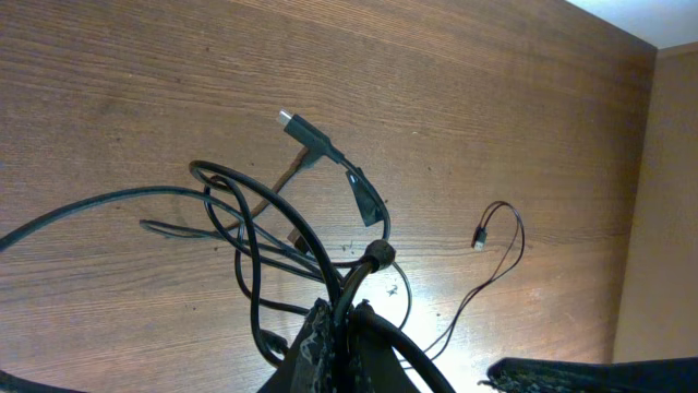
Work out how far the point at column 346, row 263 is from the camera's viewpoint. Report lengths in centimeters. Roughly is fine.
about 43 centimeters
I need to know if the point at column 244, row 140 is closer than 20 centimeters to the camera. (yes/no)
no
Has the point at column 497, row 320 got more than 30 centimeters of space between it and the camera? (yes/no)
yes
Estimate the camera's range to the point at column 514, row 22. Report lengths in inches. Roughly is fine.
about 21 inches
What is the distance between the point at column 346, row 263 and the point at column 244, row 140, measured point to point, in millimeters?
about 184 millimeters
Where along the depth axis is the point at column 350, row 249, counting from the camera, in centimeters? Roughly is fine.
about 43 centimeters
